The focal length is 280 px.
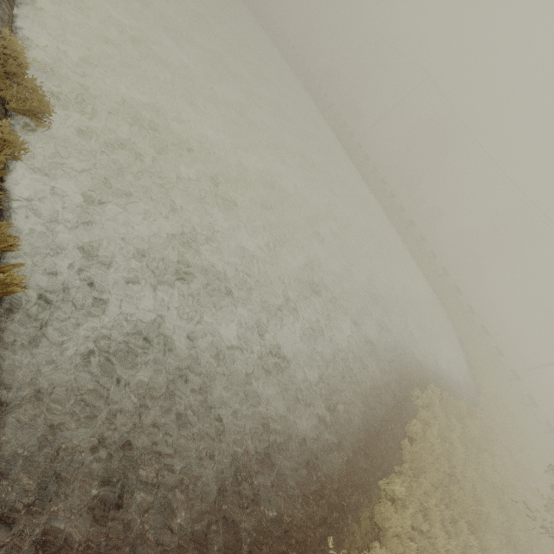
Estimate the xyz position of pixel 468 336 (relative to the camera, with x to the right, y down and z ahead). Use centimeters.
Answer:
(1485, 459, 2145)

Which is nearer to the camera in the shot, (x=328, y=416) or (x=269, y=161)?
(x=328, y=416)

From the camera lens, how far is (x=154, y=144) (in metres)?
8.28

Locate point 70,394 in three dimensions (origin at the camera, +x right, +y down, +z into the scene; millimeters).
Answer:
(-2763, 1570, 3707)

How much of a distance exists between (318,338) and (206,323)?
3.80 meters

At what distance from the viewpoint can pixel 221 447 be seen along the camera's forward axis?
183 inches

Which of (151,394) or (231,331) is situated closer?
(151,394)

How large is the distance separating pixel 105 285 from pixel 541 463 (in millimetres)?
24844

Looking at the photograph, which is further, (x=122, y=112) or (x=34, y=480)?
(x=122, y=112)

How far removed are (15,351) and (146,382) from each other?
5.61 feet

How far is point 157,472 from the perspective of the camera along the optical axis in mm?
3871

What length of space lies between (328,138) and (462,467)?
1137 inches

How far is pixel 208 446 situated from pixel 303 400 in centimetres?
266

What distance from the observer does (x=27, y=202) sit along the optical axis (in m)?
4.75

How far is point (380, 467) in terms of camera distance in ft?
23.0

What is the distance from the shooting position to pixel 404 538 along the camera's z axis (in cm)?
584

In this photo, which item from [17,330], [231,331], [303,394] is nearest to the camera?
[17,330]

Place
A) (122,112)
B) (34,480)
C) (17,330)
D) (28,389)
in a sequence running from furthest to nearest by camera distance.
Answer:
(122,112), (17,330), (28,389), (34,480)

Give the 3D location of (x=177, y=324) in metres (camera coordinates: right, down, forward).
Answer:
(-1.93, 0.92, 5.41)

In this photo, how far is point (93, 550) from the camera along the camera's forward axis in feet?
10.1

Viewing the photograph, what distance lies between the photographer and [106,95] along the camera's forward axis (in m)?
8.02
